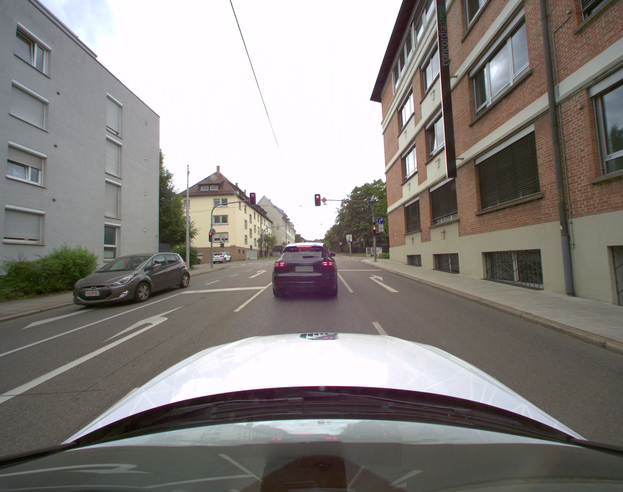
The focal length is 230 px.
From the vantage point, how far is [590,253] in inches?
217

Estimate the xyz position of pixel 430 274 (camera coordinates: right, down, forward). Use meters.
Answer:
(5.25, 1.37, 10.69)

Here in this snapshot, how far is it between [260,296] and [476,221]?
887 centimetres

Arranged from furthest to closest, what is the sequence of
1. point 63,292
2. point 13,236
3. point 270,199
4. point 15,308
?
point 270,199 > point 13,236 > point 63,292 > point 15,308

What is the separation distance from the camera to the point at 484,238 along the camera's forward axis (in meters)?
8.95

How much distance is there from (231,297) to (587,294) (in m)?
9.30

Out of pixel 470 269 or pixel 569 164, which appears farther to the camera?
pixel 470 269

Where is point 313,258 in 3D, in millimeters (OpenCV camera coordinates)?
(-70, 391, 6556)

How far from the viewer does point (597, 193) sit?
5.36m

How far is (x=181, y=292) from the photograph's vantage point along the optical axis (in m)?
8.96

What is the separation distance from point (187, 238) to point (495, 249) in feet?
76.4

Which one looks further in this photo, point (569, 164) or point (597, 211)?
point (569, 164)

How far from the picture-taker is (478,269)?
30.9 ft

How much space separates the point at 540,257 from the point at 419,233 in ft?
26.4

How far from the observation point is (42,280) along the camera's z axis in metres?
8.89

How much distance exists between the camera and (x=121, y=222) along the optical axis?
1554 cm

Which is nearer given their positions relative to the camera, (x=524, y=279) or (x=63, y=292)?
(x=524, y=279)

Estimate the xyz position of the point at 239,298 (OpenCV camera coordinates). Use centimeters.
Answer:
(-229, 161, 702)

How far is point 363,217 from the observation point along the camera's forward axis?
43.6m

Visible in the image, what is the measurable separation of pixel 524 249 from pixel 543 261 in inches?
29.8

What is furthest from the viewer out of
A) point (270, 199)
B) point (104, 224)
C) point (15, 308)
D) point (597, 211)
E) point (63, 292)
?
point (270, 199)

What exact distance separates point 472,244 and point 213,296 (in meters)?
10.2

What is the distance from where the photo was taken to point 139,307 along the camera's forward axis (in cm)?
673
